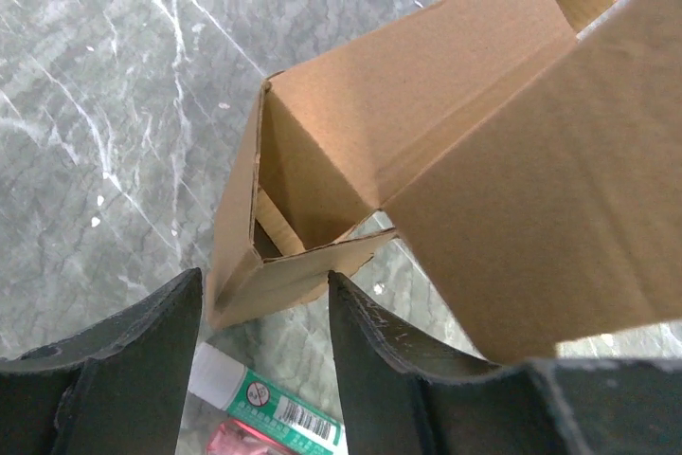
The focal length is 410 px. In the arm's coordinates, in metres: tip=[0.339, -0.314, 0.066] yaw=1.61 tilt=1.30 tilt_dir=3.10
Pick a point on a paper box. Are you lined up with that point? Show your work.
Paper box: pixel (548, 172)
Spot straight below the gripper: (264, 278)
Offset right in the image ≈ 0.026 m
Offset up in the image ≈ -0.007 m (as if seen from straight overhead; perspective puts the point's pixel above the landing spot)
Image right, in the arm's axes = (cos(yaw), sin(yaw)) = (cos(1.61), sin(1.61)) = (-0.039, 0.999)
Image up, in the arm's axes = (-sin(yaw), cos(yaw)) = (-0.999, -0.039)
Move = offset right · image right + offset up · image up = 0.026 · (-0.039, 0.999) + (-0.007) · (-0.999, -0.039) = (0.006, 0.026) m
Target = tip + move = (0.339, -0.314) + (0.006, 0.026) = (0.345, -0.288) m
Distance to move = √(0.006² + 0.026²) = 0.027 m
Lined up (within 0.02 m)? 0.027 ≥ 0.02, so no
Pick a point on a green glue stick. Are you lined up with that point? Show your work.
Green glue stick: pixel (224, 383)
Spot straight below the gripper: (264, 278)
Offset right in the image ≈ -0.007 m
Offset up in the image ≈ -0.035 m
Image right, in the arm's axes = (cos(yaw), sin(yaw)) = (cos(1.61), sin(1.61)) = (-0.039, 0.999)
Image up, in the arm's axes = (-sin(yaw), cos(yaw)) = (-0.999, -0.039)
Move = offset right · image right + offset up · image up = -0.007 · (-0.039, 0.999) + (-0.035) · (-0.999, -0.039) = (0.035, -0.006) m
Target = tip + move = (0.339, -0.314) + (0.035, -0.006) = (0.374, -0.320) m
Distance to move = √(0.035² + (-0.006)²) = 0.036 m
Lined up (within 0.02 m)? 0.036 ≥ 0.02, so no
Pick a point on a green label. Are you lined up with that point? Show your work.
Green label: pixel (269, 409)
Spot straight below the gripper: (264, 278)
Offset right in the image ≈ 0.011 m
Offset up in the image ≈ -0.044 m
Image right, in the arm's axes = (cos(yaw), sin(yaw)) = (cos(1.61), sin(1.61)) = (-0.039, 0.999)
Image up, in the arm's axes = (-sin(yaw), cos(yaw)) = (-0.999, -0.039)
Move = offset right · image right + offset up · image up = 0.011 · (-0.039, 0.999) + (-0.044) · (-0.999, -0.039) = (0.044, 0.013) m
Target = tip + move = (0.339, -0.314) + (0.044, 0.013) = (0.383, -0.301) m
Distance to move = √(0.044² + 0.013²) = 0.046 m
Lined up (within 0.02 m)? 0.046 ≥ 0.02, so no
